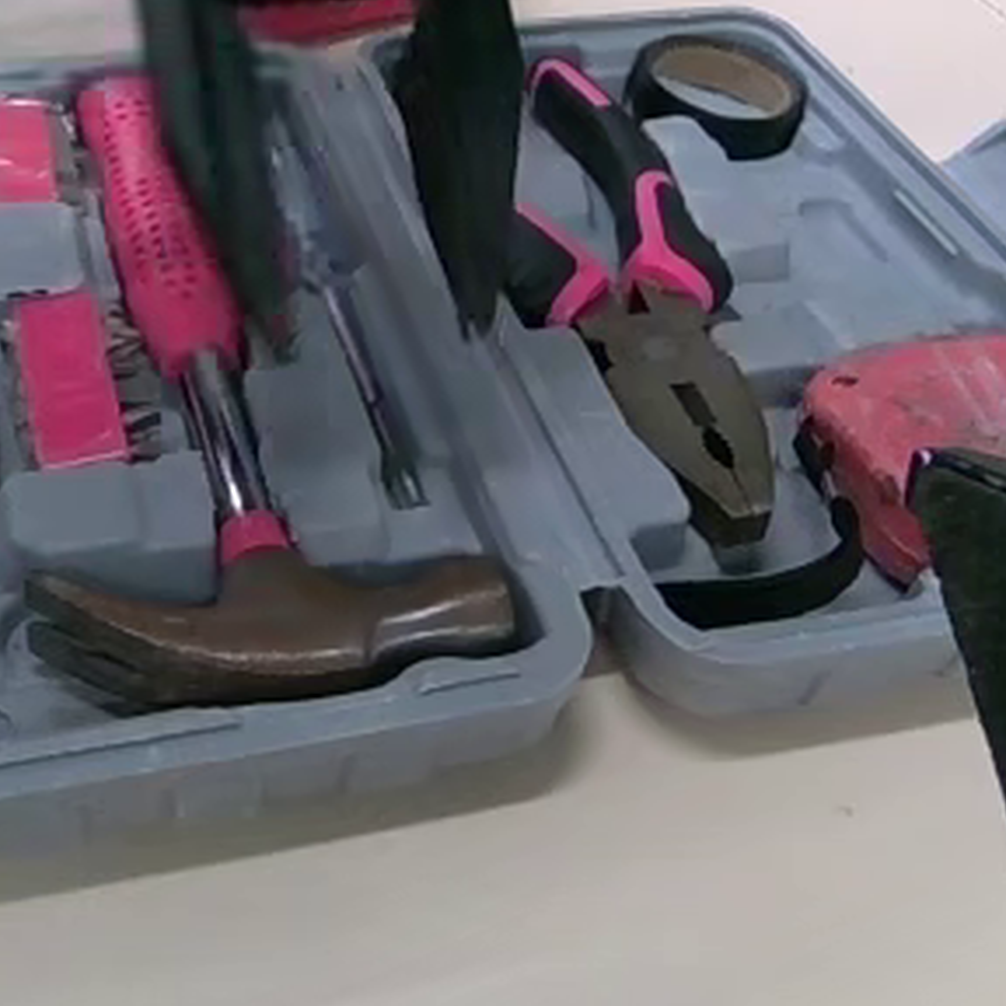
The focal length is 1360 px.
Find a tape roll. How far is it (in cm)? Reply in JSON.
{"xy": [724, 75], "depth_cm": 34.6}
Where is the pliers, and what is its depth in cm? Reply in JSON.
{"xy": [640, 284], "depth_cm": 27.7}
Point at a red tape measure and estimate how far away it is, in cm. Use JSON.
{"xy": [993, 403], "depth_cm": 25.1}
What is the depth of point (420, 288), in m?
0.272
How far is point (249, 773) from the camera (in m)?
0.196
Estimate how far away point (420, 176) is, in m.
0.228
